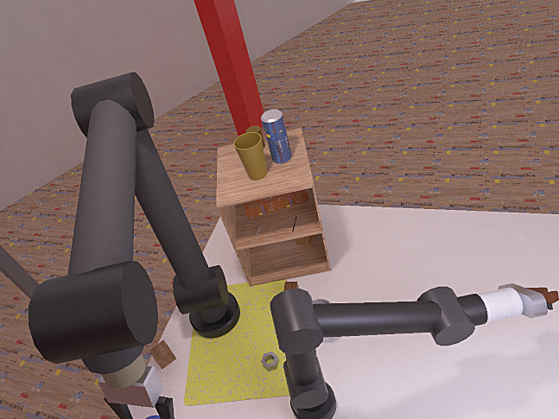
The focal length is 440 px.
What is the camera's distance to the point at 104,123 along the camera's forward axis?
2.473 ft

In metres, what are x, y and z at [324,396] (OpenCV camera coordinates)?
(0.092, 0.387, 0.902)

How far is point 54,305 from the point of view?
0.51 m

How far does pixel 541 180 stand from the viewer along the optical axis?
2517mm

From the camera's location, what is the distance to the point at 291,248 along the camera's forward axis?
1370 millimetres

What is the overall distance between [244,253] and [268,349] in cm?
29.5

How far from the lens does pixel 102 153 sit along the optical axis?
700 millimetres

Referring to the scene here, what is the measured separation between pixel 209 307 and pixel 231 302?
111 millimetres

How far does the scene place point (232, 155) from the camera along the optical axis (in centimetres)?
122.2

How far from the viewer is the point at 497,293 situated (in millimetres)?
868

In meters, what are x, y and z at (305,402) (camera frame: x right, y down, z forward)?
(0.053, 0.398, 0.901)

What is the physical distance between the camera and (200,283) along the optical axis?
1095mm

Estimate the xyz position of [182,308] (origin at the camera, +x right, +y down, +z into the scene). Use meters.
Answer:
(-0.250, 0.256, 1.119)

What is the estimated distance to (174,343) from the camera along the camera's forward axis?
1215 millimetres

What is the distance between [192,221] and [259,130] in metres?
1.80
